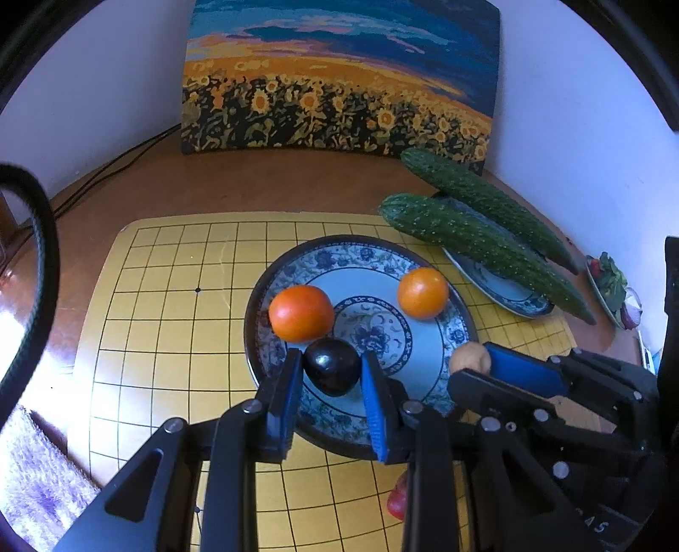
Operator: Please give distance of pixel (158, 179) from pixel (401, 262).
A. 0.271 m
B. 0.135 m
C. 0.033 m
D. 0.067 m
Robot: A
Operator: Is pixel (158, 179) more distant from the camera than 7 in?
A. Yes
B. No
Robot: A
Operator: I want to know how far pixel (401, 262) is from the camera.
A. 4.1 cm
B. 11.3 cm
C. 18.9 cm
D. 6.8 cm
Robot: C
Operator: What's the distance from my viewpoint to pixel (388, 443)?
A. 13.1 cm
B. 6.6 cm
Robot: B
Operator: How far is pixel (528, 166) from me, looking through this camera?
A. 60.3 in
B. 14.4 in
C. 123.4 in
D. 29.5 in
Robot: B
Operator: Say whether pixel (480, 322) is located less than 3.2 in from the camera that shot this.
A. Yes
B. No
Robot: B
